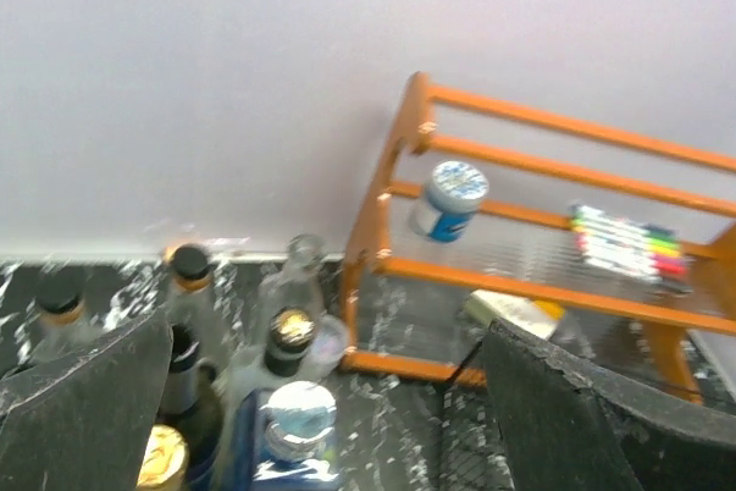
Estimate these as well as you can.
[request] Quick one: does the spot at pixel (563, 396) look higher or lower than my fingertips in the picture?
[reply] Lower
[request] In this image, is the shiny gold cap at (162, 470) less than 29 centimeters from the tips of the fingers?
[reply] Yes
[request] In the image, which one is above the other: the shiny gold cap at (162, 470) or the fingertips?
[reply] The fingertips
